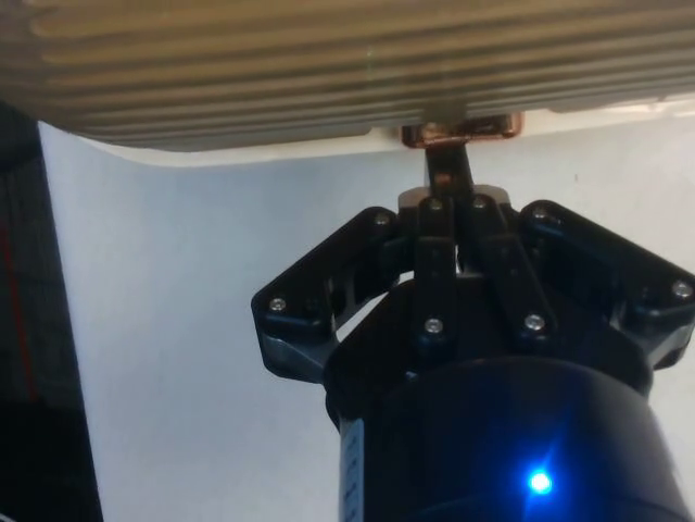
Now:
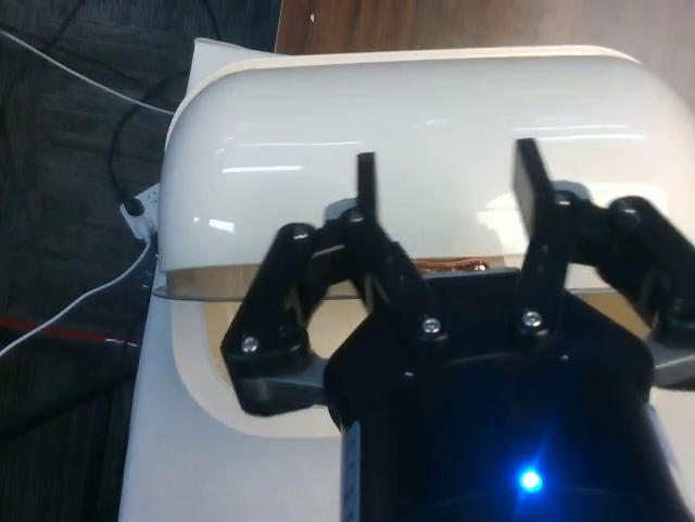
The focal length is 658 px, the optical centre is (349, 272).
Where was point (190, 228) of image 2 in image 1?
out of view
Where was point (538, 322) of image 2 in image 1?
moved
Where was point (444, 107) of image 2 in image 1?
out of view
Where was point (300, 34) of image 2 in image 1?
out of view
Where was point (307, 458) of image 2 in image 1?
[292, 189]
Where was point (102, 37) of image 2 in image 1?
out of view
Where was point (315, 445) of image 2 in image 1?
[300, 170]
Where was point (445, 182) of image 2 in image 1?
out of view
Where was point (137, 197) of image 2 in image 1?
out of view
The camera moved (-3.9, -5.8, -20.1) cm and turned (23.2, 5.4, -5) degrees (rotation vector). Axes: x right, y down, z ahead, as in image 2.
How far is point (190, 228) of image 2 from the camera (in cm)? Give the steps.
Match in image 1: out of view, so can't triangulate
Depth by eye ~ 34.0 cm
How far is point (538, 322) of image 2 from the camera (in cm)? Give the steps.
Match in image 1: it moved, so can't triangulate
Depth by eye ~ 13.5 cm
